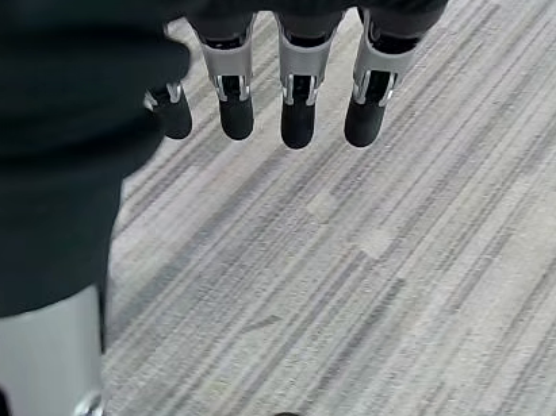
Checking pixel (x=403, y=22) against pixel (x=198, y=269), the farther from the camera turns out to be pixel (x=198, y=269).
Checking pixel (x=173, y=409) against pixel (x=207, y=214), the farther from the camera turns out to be pixel (x=207, y=214).
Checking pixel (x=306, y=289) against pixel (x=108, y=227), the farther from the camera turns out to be pixel (x=306, y=289).
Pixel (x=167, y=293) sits 61.4 cm from the camera.
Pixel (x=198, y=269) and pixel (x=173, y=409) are 19.4 cm apart.
